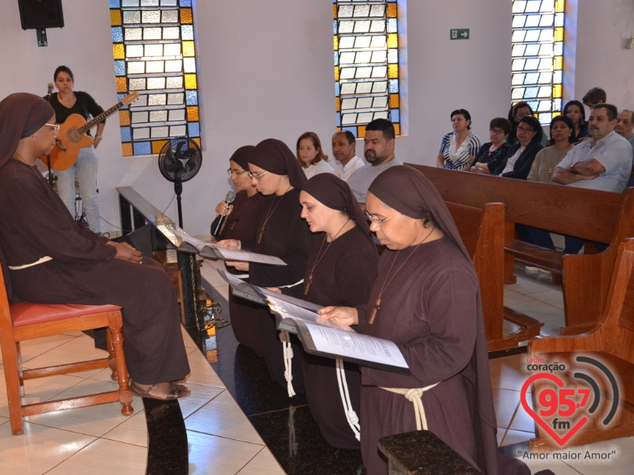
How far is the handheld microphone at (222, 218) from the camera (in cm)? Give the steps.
Edges: (233, 190), (213, 235)
Actual size across the line of sight ≈ 40.4 cm
Apparent size = √((233 - 213)² + (235 - 190)²) = 49 px
Focal length ≈ 650 px
Depth = focal length × actual size / apparent size = 650 × 40.4 / 49 = 535.9 cm
